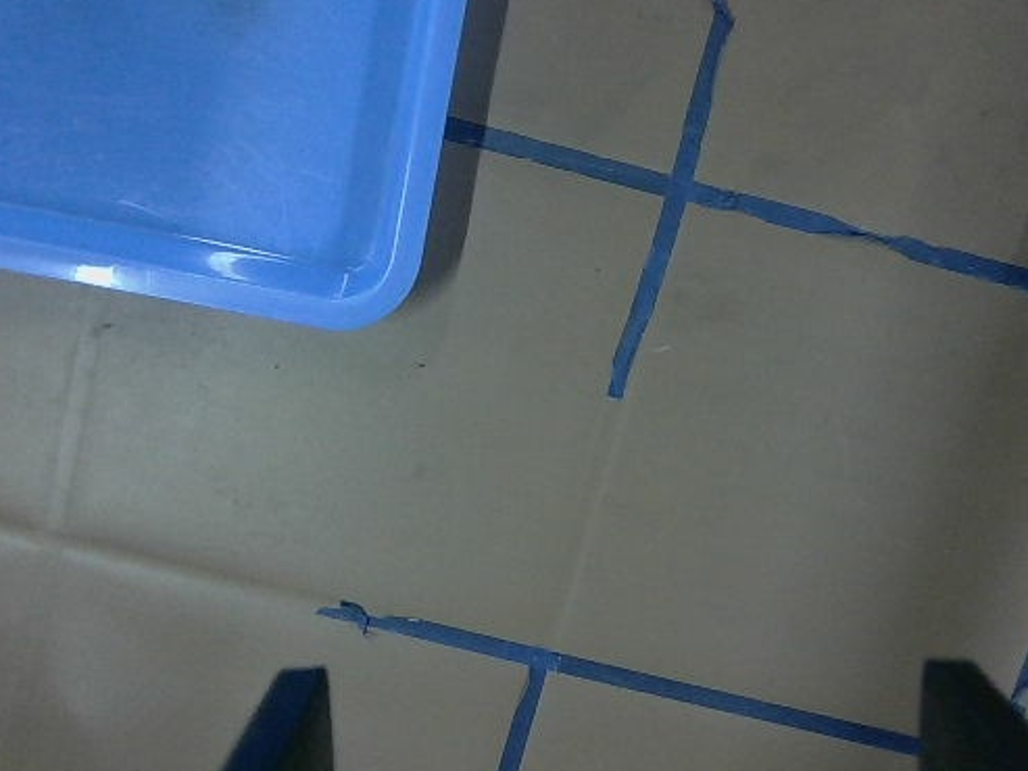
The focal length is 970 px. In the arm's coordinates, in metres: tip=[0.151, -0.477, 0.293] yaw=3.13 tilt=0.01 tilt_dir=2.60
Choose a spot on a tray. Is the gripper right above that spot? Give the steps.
Tray: pixel (149, 44)
Spot straight below the gripper: (569, 384)
Error right in the image ≈ -0.183 m
Error up in the image ≈ 0.159 m
Image right, in the arm's axes = (cos(yaw), sin(yaw)) = (cos(3.13), sin(3.13)) = (-1.000, 0.012)
Image up, in the arm's axes = (-sin(yaw), cos(yaw)) = (-0.012, -1.000)
Move = error right * image right + error up * image up = -0.183 * (-1.000, 0.012) + 0.159 * (-0.012, -1.000) = (0.181, -0.161) m
Goal = tip + move = (0.151, -0.477) + (0.181, -0.161) = (0.332, -0.638) m
Distance to move = sqrt(0.181^2 + (-0.161)^2) = 0.242 m
Lined up (within 0.02 m)? 0.242 >= 0.02, so no
